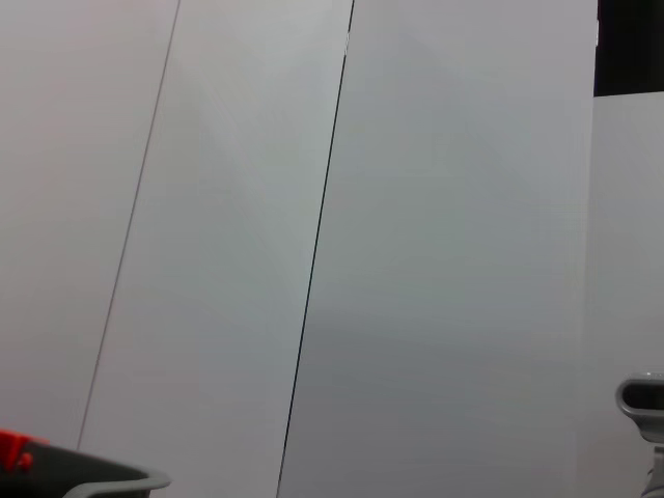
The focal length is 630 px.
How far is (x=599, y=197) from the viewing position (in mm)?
1314

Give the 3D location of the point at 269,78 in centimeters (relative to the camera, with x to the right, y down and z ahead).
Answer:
(-7.3, -22.6, 82.5)

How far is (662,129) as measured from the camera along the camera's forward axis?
1320 mm

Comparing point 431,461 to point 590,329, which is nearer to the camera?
point 431,461

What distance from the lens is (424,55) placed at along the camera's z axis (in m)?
0.975

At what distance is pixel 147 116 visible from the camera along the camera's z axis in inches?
24.56

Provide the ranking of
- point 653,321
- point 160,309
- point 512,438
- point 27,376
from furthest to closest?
1. point 653,321
2. point 512,438
3. point 160,309
4. point 27,376

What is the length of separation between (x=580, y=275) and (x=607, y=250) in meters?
0.493

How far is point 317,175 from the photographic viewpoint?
947 millimetres

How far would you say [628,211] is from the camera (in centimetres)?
128.9

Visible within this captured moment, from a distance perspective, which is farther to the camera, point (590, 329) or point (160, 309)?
point (590, 329)

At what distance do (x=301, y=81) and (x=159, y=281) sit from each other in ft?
1.323

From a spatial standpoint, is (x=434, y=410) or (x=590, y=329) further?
(x=590, y=329)

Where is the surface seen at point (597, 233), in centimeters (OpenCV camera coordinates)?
(55.1, -3.7, 129.2)

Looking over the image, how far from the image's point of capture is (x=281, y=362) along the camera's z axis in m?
0.859

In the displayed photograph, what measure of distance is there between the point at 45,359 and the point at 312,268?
47.9cm

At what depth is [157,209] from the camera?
63.5cm

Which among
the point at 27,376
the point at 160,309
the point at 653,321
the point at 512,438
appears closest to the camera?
the point at 27,376

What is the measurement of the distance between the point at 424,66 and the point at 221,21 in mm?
360

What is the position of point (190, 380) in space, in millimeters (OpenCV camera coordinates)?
(-145, 138, 683)

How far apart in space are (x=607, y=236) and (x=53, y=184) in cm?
109.9

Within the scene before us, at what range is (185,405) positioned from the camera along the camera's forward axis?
67.7 cm

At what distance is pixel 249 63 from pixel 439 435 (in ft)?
1.773
